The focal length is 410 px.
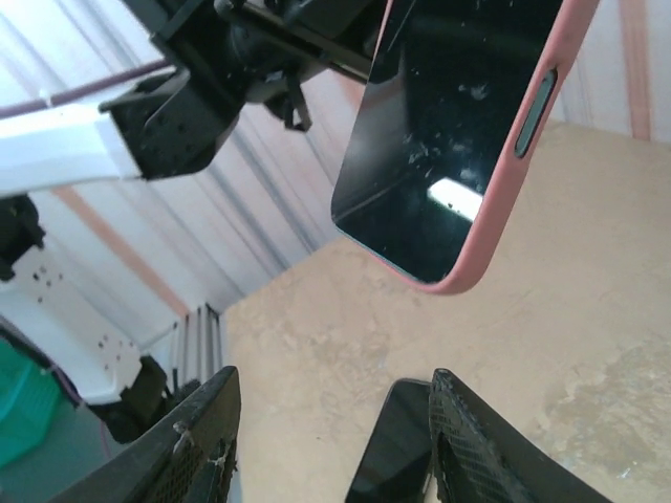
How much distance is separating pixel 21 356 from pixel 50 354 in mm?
467

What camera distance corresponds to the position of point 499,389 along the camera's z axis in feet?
1.36

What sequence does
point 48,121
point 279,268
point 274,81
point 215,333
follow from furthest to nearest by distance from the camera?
point 279,268, point 215,333, point 48,121, point 274,81

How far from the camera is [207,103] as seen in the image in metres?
0.26

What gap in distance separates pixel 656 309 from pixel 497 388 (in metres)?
0.17

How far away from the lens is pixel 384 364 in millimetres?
513

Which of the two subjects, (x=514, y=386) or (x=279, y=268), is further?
(x=279, y=268)

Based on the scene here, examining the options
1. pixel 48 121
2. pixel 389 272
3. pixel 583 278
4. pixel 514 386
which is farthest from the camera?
pixel 389 272

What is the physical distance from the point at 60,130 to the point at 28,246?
19.6cm

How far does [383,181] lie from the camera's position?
13.7 cm

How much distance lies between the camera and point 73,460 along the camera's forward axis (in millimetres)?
673

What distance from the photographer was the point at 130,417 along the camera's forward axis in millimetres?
496

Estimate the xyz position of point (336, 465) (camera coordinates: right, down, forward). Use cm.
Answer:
(0.3, 23.2, 44.0)

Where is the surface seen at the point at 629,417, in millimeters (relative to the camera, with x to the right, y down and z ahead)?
(249, 141, 343)

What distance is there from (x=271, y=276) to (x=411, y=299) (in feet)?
1.27

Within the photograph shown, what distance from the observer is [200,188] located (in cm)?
75.9

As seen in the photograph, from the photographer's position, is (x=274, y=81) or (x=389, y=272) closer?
(x=274, y=81)

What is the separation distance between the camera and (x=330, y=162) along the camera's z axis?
0.80m

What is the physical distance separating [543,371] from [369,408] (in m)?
0.19

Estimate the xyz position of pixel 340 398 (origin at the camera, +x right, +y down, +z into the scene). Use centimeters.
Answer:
(0.9, 18.4, 50.6)

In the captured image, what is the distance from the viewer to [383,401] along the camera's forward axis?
47.2 centimetres

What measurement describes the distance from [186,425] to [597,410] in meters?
0.40
